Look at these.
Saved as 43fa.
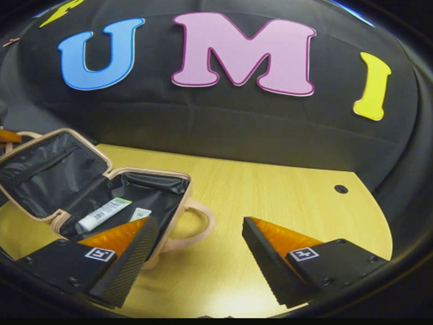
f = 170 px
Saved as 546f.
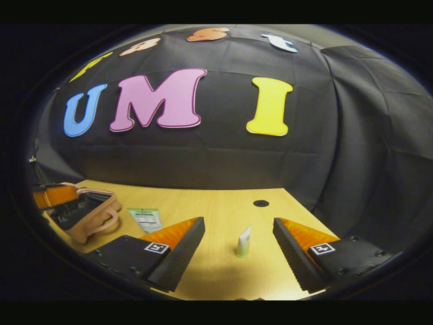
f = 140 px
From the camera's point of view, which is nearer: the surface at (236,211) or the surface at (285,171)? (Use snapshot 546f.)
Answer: surface at (236,211)
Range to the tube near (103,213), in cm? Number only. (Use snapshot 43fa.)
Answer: 27.6
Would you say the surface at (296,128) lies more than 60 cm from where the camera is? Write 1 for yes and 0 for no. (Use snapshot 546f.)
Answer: 0
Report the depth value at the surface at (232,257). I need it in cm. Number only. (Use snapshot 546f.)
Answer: 21.3
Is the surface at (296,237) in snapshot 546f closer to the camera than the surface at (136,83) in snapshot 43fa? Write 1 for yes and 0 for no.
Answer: 1
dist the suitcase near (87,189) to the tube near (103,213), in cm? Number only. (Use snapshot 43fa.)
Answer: 8.6
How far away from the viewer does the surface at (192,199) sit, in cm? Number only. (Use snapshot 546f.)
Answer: 47.0
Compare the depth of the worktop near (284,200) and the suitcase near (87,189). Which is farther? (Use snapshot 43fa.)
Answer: worktop
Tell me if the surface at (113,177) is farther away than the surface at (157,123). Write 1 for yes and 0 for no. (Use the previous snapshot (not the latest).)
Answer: 0
